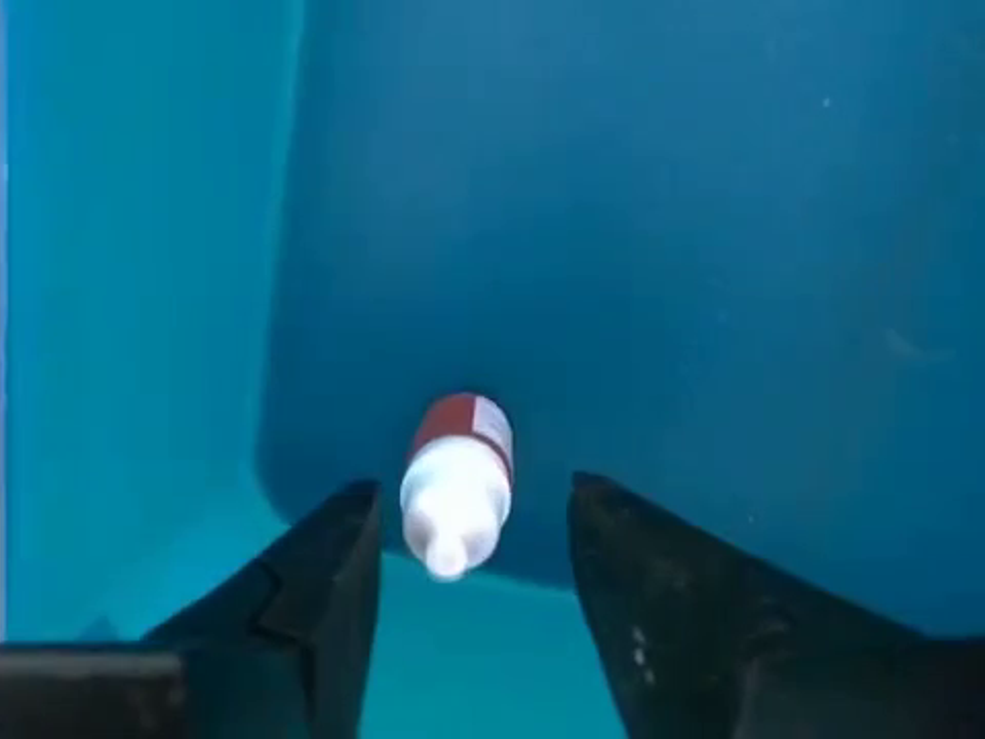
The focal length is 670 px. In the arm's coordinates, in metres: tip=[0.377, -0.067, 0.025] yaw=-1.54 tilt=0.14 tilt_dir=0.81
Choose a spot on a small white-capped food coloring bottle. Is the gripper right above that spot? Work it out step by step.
Small white-capped food coloring bottle: pixel (454, 485)
Spot straight below the gripper: (469, 492)
Gap right in the image ≈ -0.002 m
Gap up in the image ≈ 0.007 m
Image right, in the arm's axes = (cos(yaw), sin(yaw)) = (cos(-1.54), sin(-1.54)) = (0.031, -1.000)
Image up, in the arm's axes = (-sin(yaw), cos(yaw)) = (1.000, 0.031)
Move = gap right × image right + gap up × image up = -0.002 × (0.031, -1.000) + 0.007 × (1.000, 0.031) = (0.007, 0.002) m
Goal = tip + move = (0.377, -0.067) + (0.007, 0.002) = (0.384, -0.065) m
Length of the move = √(0.007² + 0.002²) = 0.007 m
Lined up (within 0.02 m)? 0.007 < 0.02, so yes
